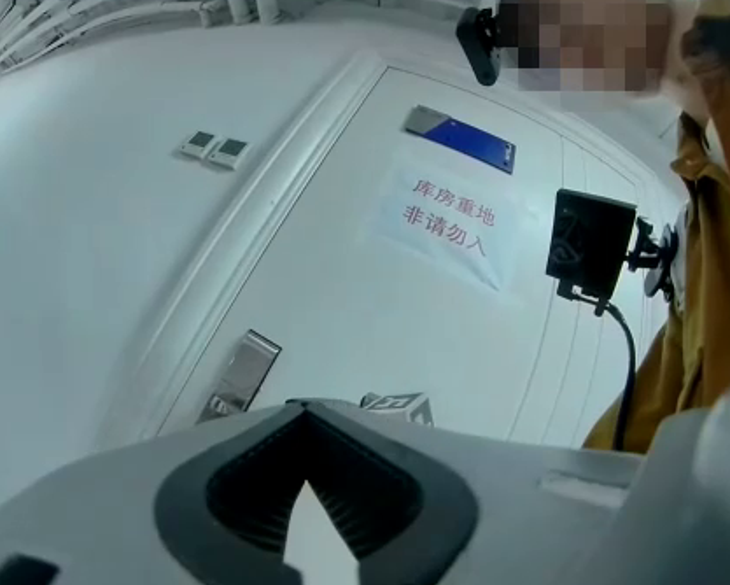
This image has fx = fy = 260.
So how far away from us is the spot at (x=506, y=254) in this picture?
a. 36.7in
b. 21.0in
b.
depth check: the lock plate at (x=244, y=372) beyond the spot at (x=83, y=104)?
a. Yes
b. No
b.
Taking depth into account, what's the distance between the spot at (x=188, y=204) and the spot at (x=506, y=254)?
a. 52.0in
b. 27.3in
b.
Could you tell me how far apart the spot at (x=305, y=321) and the lock plate at (x=244, y=372) really are?
a. 2.6in
b. 5.6in
c. 1.2in
b.
i need the depth for the spot at (x=305, y=368)
a. 6.0in
b. 3.6in
c. 17.2in
d. 10.2in
c.
Can you measure the spot at (x=83, y=104) to the spot at (x=338, y=34)?
a. 44.7in
b. 86.5in
c. 323.5in
d. 167.3in
a.
